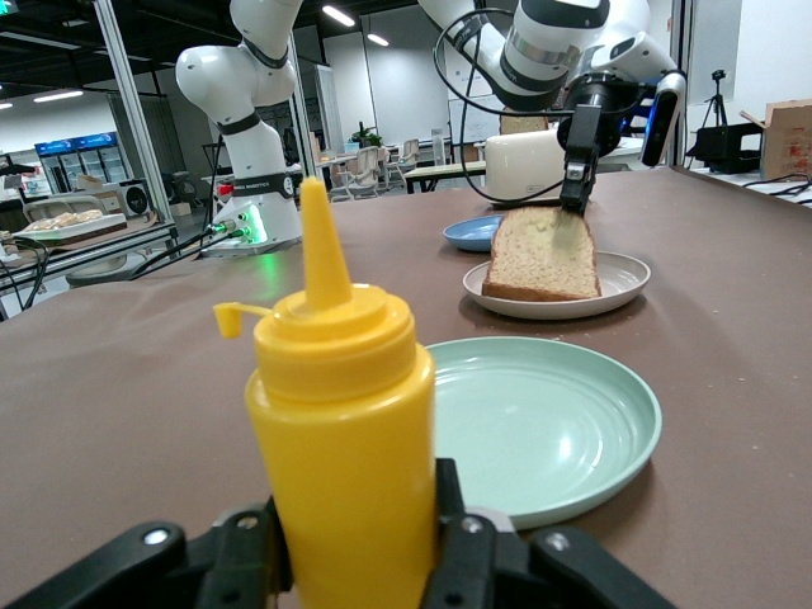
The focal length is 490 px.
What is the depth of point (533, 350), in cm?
38.0
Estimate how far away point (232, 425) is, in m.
0.367
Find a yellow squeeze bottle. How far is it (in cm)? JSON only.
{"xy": [339, 392], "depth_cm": 9.7}
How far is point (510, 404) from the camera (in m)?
0.337
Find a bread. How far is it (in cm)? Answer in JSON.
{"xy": [542, 250], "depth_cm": 52.1}
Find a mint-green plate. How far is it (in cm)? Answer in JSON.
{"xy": [548, 425], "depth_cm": 30.8}
